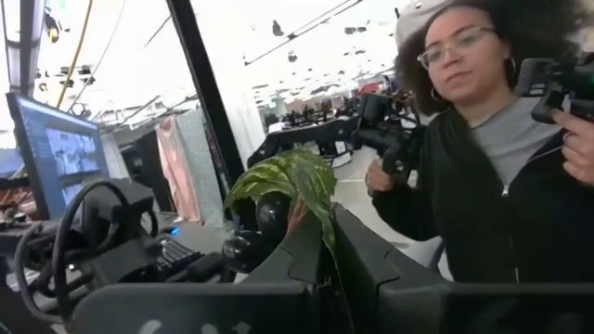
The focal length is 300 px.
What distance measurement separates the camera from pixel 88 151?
1.062 m

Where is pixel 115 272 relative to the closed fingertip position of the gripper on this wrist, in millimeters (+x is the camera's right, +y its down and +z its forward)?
(-196, 85, 192)

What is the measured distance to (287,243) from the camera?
0.077 m

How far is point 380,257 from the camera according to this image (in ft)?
0.227

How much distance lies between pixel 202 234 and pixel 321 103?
3.335 m

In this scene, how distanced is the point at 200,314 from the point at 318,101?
431.9cm

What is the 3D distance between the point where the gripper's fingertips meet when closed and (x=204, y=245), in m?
1.023

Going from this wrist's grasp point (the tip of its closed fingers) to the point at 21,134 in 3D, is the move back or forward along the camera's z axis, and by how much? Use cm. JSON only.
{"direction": "forward", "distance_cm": 56.4}

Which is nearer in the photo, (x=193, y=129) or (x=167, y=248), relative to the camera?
(x=167, y=248)

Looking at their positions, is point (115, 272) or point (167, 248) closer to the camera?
point (115, 272)

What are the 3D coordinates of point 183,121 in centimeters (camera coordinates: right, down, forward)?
(-154.8, -64.7, 398.9)

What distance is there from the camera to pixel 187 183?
4109 mm

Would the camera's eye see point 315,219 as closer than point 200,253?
Yes

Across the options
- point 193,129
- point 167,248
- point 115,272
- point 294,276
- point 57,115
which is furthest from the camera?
point 193,129

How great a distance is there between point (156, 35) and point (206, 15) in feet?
2.251

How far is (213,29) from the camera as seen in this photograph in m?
3.510

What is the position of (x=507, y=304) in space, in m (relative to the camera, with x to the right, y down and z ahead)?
(0.025, 0.016, 0.035)

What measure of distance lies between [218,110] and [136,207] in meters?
0.304

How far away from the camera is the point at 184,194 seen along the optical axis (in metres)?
4.185

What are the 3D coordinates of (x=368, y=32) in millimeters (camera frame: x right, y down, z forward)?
(938, -1880, 4110)

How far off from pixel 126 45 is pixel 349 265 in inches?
170.04

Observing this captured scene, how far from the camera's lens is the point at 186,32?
54.5 cm

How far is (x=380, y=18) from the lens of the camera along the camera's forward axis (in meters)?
4.065

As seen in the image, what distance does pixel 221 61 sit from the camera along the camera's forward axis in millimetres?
3628

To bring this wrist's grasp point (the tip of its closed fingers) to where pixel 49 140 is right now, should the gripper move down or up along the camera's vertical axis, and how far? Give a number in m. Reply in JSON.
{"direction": "up", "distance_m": 0.096}

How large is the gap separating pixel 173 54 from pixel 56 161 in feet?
11.085

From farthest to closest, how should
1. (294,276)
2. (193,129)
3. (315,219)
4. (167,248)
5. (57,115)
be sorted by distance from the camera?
1. (193,129)
2. (167,248)
3. (57,115)
4. (315,219)
5. (294,276)
